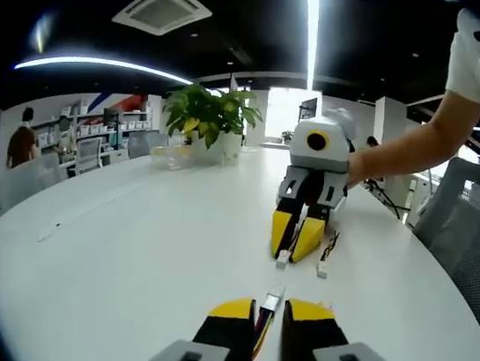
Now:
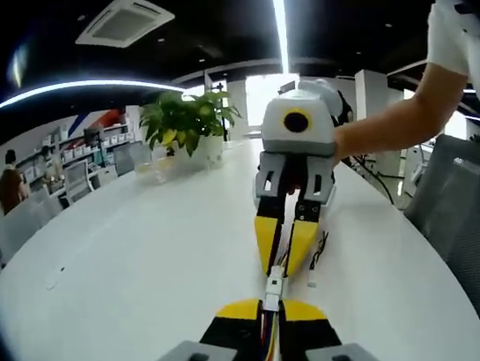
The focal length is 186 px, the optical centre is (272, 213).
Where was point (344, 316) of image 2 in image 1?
[352, 308]
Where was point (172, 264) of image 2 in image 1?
[175, 236]
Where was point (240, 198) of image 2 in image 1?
[252, 192]
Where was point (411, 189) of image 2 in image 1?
[415, 219]
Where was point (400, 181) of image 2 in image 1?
[405, 212]
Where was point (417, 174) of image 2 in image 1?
[424, 206]
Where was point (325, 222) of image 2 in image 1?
[334, 223]
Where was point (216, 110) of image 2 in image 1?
[239, 109]
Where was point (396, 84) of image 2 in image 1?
[415, 115]
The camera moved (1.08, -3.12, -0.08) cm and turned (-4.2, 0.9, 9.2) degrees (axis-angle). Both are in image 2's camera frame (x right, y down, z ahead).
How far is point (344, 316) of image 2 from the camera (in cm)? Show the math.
Match in image 1: (352, 308)
Lens distortion: too large to triangulate
Estimated depth ≈ 13.0 cm
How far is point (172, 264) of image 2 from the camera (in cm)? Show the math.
Match in image 1: (175, 236)
Lens distortion: too large to triangulate
Estimated depth ≈ 19.7 cm
